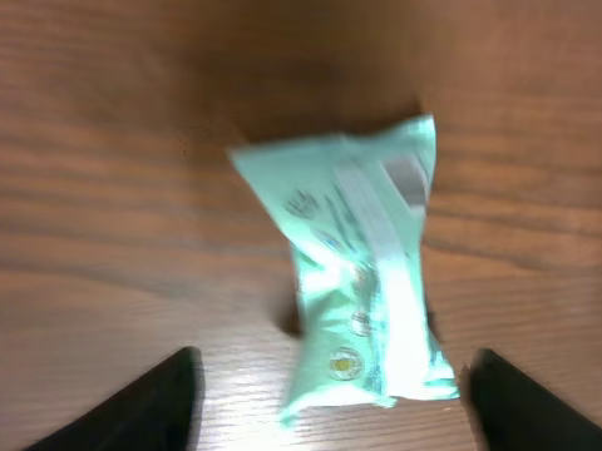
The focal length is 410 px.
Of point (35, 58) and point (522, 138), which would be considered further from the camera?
point (522, 138)

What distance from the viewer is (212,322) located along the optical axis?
18.3 centimetres

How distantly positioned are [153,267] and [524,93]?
7.46 inches

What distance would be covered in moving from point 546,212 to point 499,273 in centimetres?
4.0

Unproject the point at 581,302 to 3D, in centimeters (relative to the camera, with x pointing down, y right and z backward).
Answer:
(4.1, 15.0, -20.6)

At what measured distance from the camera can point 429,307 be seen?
0.19 metres

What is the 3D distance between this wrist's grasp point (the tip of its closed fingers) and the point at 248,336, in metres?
0.10

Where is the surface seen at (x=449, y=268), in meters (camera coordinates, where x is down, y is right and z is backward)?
(0.021, 0.073, -0.194)

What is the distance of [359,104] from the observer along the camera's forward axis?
180mm

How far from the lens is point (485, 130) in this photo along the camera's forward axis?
18.8 centimetres

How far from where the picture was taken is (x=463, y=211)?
0.19 meters

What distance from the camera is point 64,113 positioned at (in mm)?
167

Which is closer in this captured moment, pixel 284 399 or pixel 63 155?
pixel 63 155

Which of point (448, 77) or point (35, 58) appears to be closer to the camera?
point (35, 58)

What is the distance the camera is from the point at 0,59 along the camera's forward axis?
0.531 ft

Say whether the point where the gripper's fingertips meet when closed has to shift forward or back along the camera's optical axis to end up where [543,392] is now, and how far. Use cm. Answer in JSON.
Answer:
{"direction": "back", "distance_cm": 2.8}

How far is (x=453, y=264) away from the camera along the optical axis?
0.19 m

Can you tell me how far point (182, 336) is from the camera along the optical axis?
182mm

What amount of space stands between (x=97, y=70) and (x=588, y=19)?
226 millimetres

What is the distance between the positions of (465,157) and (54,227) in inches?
7.14

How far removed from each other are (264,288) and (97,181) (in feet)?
0.27

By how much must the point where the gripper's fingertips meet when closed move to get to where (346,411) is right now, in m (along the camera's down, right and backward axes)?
(0.056, 0.016, -0.101)

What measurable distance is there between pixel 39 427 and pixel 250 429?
88 mm

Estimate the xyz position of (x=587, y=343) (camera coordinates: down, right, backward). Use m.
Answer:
(0.065, 0.157, -0.209)

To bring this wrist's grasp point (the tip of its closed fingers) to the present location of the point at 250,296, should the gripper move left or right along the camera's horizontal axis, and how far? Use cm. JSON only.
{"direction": "left", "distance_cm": 2.9}
